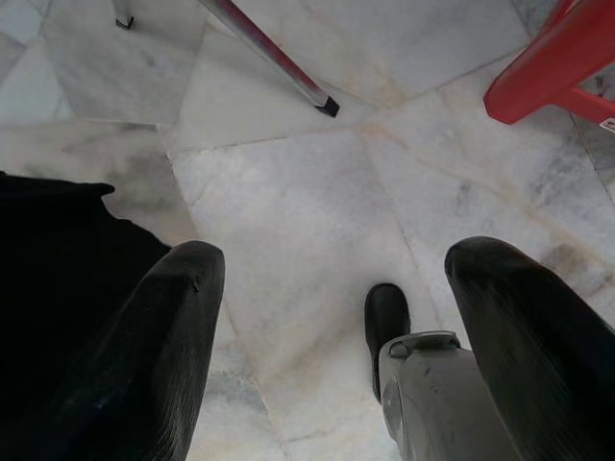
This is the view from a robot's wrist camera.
Prompt: Relative to the camera, is the spot at [567, 199] nearer than the spot at [183, 247]? Return a boolean.
Response: False

Prompt: Camera distance of the spot at [295, 387]? Use cm. No need to be exact.
Response: 64

Prompt: distance from camera to the spot at [305, 284]? Use cm. No need to be exact.
Response: 64

Prompt: Any idea how far the spot at [361, 370] is from the spot at [305, 284]? Use cm. No need to be exact.
Response: 16

